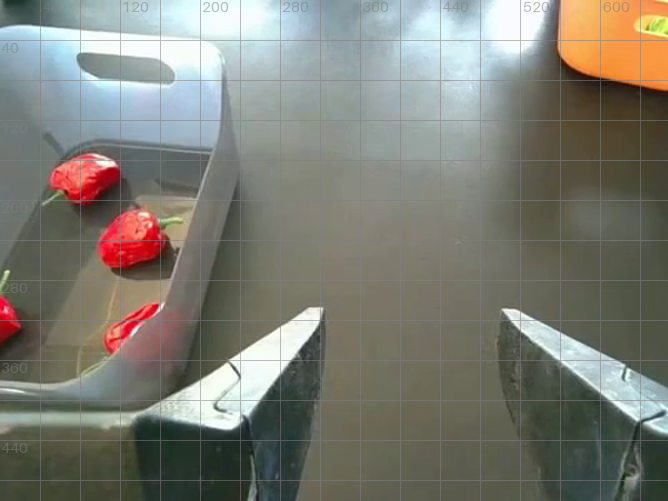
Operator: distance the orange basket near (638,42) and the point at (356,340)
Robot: roughly 12.2 in
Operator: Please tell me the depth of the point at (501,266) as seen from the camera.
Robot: Approximately 10.9 in.
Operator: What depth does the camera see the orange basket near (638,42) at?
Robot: Its depth is about 12.8 in.
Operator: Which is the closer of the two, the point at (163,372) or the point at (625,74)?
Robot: The point at (163,372) is closest.
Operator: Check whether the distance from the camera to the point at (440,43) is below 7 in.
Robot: No
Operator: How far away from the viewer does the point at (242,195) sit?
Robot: Depth: 12.1 in.
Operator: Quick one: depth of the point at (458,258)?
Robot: The camera is 11.1 in from the point at (458,258).
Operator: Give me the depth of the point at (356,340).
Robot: Roughly 10.0 in.
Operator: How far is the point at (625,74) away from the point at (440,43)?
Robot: It comes to 6.1 in.
